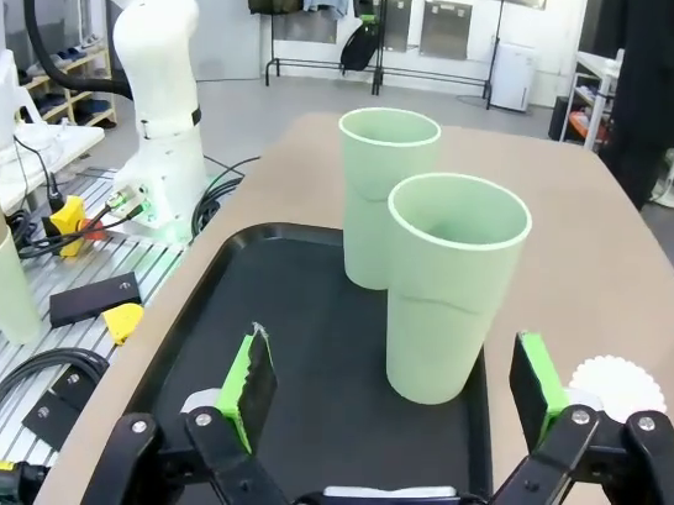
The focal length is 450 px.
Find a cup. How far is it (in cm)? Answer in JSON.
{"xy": [462, 227], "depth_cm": 31.2}
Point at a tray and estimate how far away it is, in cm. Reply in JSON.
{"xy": [341, 430], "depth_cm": 29.6}
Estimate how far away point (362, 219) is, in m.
0.39
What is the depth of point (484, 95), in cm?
393.7
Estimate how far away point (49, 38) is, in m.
2.55
